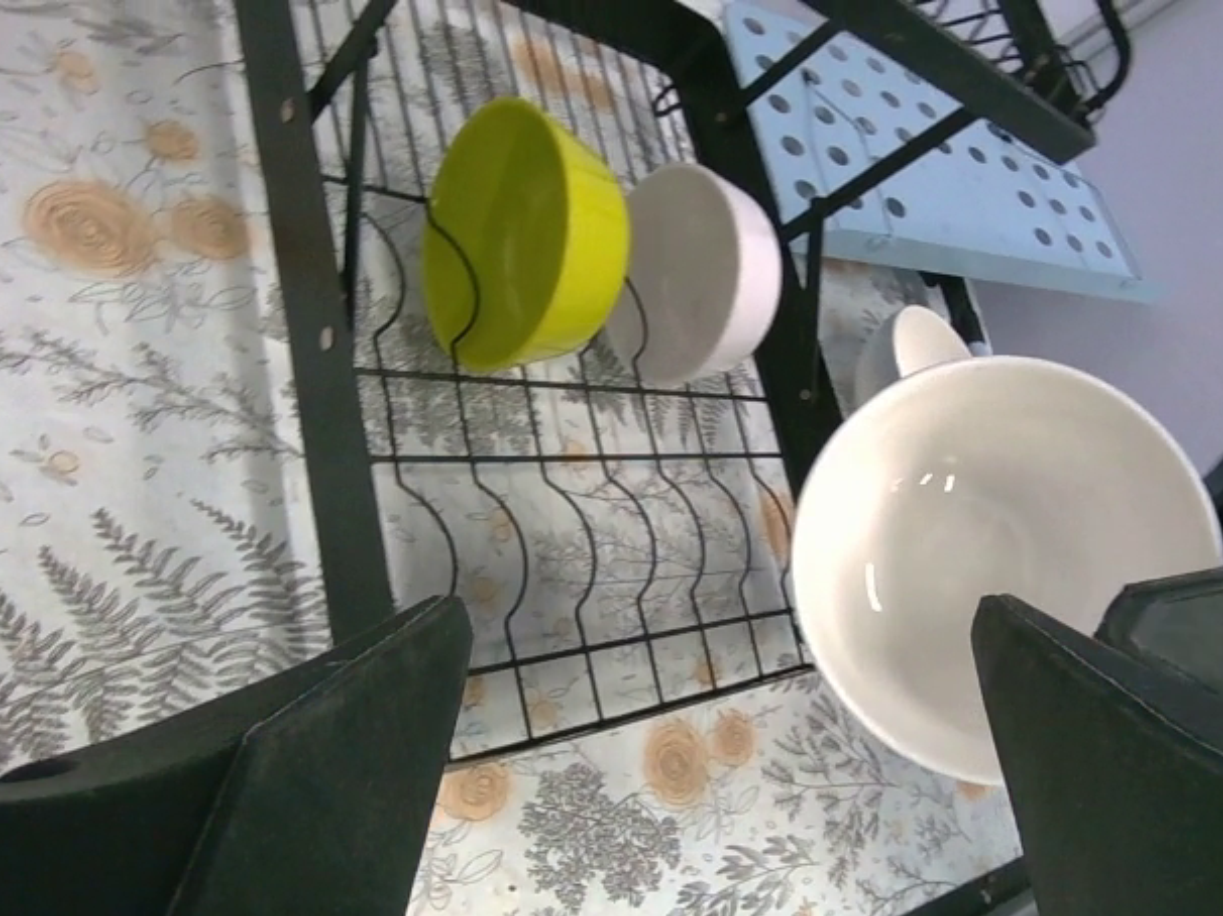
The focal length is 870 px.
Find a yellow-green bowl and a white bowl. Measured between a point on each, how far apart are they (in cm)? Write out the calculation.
Yellow-green bowl: pixel (529, 206), depth ≈ 38.0 cm
White bowl: pixel (999, 483), depth ≈ 26.5 cm
Difference in the image plane ≈ 21.1 cm
Depth difference = 38.0 - 26.5 = 11.5 cm
Distance = sqrt(difference in the image plane^2 + depth difference^2) = sqrt(21.1^2 + 11.5^2) = 24.0 cm
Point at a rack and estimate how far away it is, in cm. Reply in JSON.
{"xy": [666, 489], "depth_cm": 47.8}
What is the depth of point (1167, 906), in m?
0.085
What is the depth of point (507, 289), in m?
0.390
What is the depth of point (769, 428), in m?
0.542
